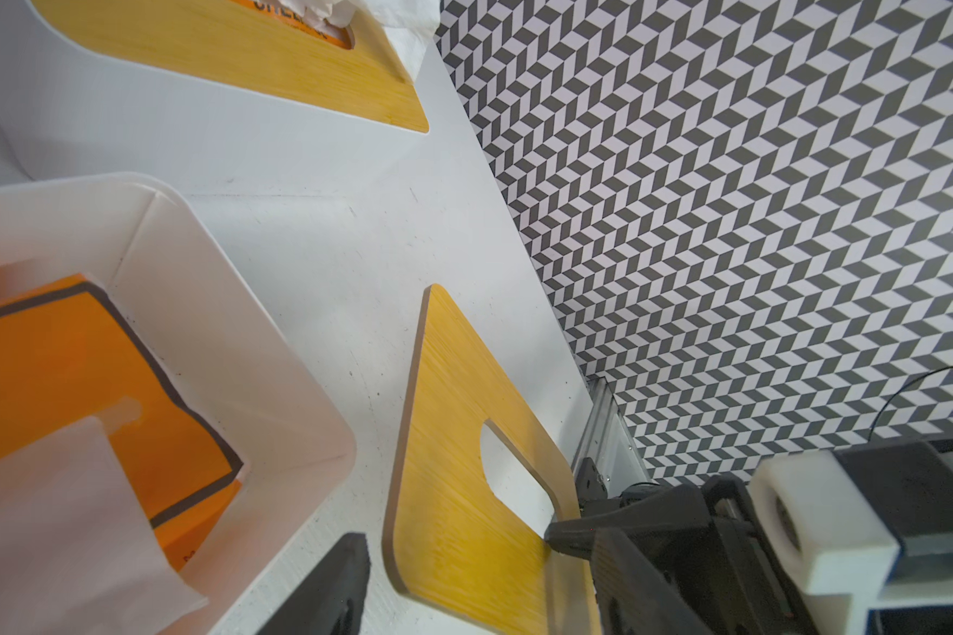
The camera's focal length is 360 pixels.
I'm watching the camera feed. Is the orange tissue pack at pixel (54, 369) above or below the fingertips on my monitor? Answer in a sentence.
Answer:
In the 2D image, the orange tissue pack at pixel (54, 369) is above the fingertips.
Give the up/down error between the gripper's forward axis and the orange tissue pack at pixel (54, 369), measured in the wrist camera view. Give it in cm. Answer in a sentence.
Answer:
In the eye-in-hand camera, the up/down gap between the gripper's aim and the orange tissue pack at pixel (54, 369) is 2.9 cm up.
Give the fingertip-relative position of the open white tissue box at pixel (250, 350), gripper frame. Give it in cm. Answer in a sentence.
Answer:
The fingertips will meet the open white tissue box at pixel (250, 350) after a gripper-frame move of 9.6 cm to the left, 0.9 cm up and 7.8 cm forward.
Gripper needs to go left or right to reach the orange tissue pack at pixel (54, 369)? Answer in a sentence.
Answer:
Aligning the TCP with the orange tissue pack at pixel (54, 369) requires a shift to the left.
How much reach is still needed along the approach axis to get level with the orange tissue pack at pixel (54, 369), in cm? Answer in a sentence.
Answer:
Along the gripper's pointing direction, the orange tissue pack at pixel (54, 369) lies ahead of the fingertips by 3.3 cm.
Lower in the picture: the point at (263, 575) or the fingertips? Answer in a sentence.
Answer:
In the picture, the point at (263, 575) appears lower than the fingertips.
